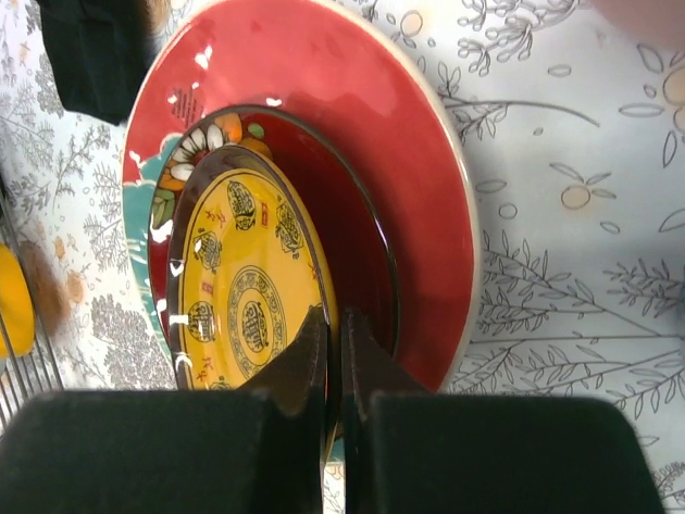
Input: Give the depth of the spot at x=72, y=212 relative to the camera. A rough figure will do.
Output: Around 14 inches.
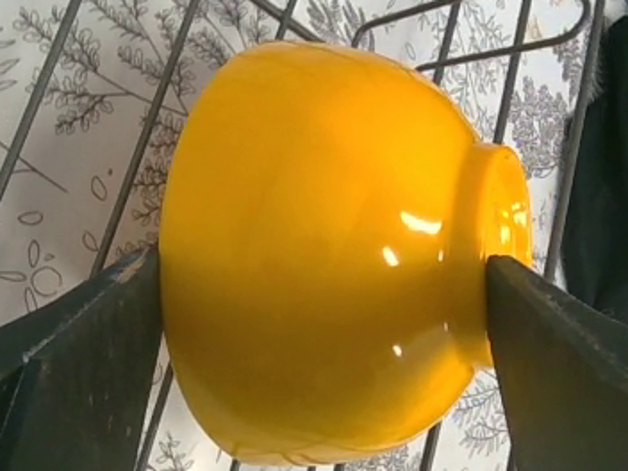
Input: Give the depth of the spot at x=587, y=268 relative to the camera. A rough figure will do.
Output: Around 15 inches.
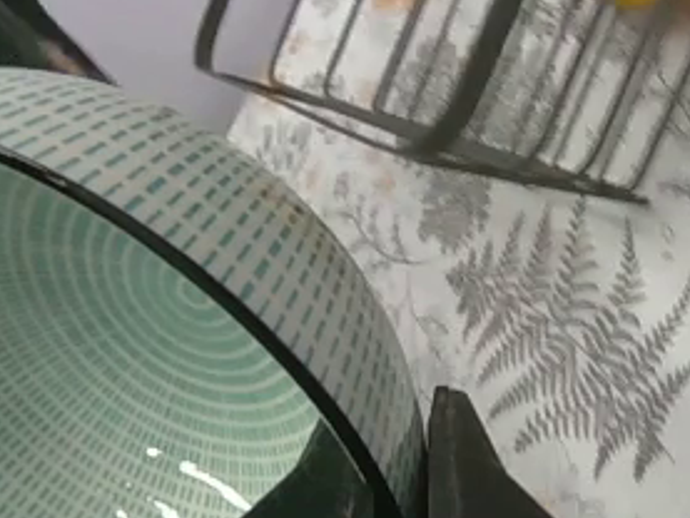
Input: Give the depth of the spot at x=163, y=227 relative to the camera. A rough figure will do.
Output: Around 4 inches.
